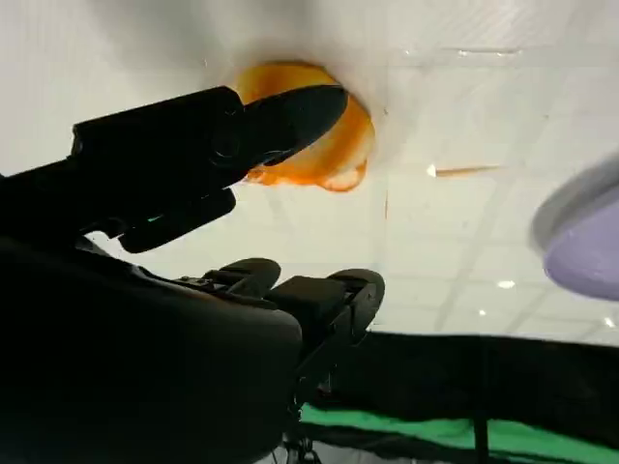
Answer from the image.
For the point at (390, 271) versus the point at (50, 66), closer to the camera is the point at (50, 66).
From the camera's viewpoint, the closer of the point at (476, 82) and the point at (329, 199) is the point at (476, 82).
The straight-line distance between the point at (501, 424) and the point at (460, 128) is 652 mm.
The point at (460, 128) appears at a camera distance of 241 mm.
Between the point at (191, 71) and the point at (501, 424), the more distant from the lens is the point at (501, 424).
